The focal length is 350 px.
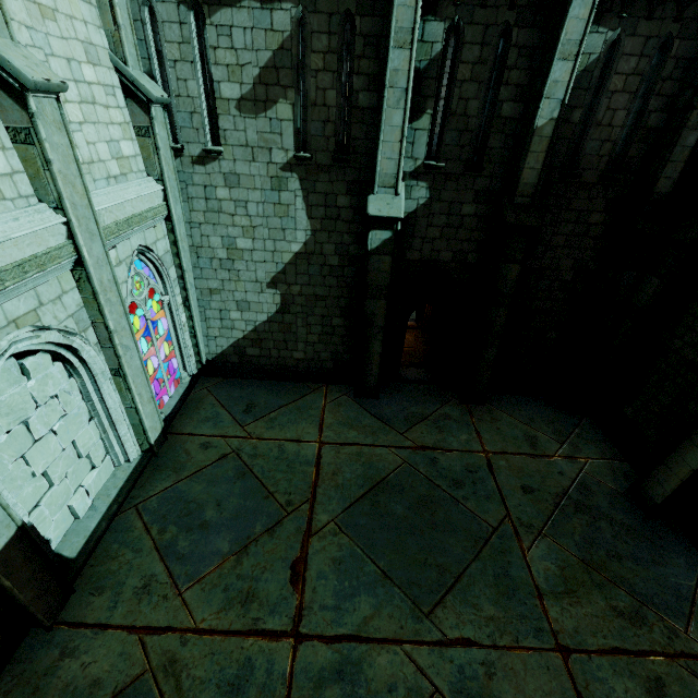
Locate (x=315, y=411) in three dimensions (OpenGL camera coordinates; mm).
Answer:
(-943, -1779, -9898)

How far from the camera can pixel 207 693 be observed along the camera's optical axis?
16.3 ft

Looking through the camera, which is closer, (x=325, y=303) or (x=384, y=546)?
(x=384, y=546)

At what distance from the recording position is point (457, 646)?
5590mm

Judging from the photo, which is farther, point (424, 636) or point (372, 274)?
point (372, 274)

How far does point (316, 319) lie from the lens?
10.2 meters

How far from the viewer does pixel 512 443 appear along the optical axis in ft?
30.6

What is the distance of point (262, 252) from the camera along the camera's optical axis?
9.31m

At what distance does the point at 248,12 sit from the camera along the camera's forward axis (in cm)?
687

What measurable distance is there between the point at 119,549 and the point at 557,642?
25.7 feet

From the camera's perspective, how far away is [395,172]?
26.0 ft

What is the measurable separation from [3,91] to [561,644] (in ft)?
37.6

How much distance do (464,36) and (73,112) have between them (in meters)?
7.40

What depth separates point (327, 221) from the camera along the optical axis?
891cm

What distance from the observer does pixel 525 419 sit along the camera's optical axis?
10141 millimetres

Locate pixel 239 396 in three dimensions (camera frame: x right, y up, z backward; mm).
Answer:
(-3219, -1393, -10250)

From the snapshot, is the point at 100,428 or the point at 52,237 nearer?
the point at 52,237

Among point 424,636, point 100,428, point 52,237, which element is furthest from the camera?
point 100,428

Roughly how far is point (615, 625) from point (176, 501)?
8.46 metres

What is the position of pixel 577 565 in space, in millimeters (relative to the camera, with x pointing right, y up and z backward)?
(4422, -4190, -6754)

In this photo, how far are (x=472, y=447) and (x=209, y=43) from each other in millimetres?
10899

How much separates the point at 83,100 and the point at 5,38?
5.46ft

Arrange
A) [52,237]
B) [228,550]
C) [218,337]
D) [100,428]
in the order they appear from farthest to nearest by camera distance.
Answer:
1. [218,337]
2. [100,428]
3. [228,550]
4. [52,237]
